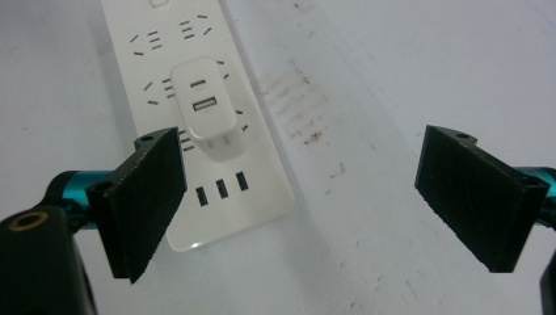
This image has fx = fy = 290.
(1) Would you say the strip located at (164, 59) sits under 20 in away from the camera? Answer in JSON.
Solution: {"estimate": true}
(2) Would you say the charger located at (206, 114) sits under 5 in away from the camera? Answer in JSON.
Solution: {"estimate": false}
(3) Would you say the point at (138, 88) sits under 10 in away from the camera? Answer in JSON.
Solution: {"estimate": true}
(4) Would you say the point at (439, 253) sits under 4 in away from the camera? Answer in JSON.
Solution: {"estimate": false}
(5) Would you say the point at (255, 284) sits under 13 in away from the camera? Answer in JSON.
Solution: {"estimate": true}
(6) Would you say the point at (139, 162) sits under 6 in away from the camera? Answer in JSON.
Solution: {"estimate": true}
